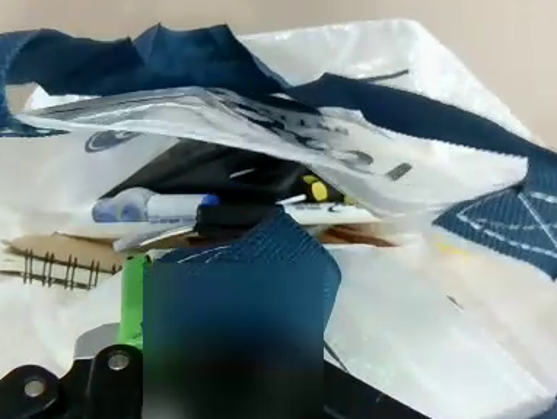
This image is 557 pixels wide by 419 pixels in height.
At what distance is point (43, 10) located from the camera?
29.7 cm

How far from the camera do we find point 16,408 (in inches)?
3.50

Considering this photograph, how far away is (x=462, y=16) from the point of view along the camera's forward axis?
0.359 meters

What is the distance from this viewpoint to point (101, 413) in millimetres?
87

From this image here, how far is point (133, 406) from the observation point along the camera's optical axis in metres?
0.091

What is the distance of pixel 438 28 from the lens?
0.356 meters

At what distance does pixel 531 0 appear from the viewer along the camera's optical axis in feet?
1.211

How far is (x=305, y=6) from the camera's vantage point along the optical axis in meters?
0.334

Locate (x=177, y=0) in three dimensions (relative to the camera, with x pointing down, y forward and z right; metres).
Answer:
(-0.132, 0.316, -0.063)

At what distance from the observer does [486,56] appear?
1.209ft
